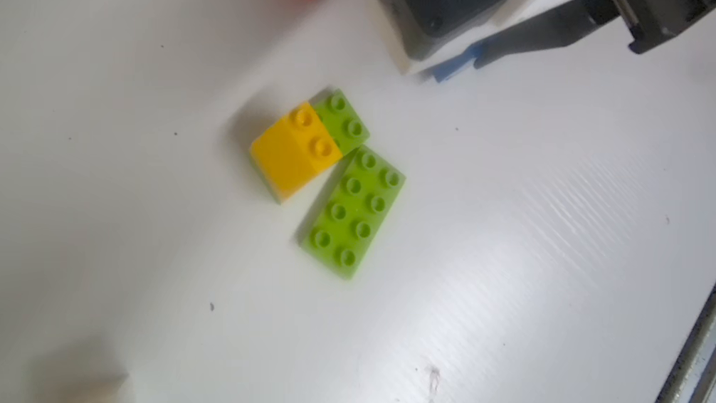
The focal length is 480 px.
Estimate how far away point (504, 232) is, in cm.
28.2
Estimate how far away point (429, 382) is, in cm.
25.5
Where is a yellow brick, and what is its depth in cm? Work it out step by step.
Location: (296, 152)
Endpoints: (263, 174), (324, 129)
Size in the image = √((324 − 263)² + (174 − 129)²) = 76 px
Actual size ≈ 3.8 cm
Distance = focal length × actual size ÷ size in the image = 480 × 3.8 ÷ 76 = 24.0 cm
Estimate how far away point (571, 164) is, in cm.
30.3
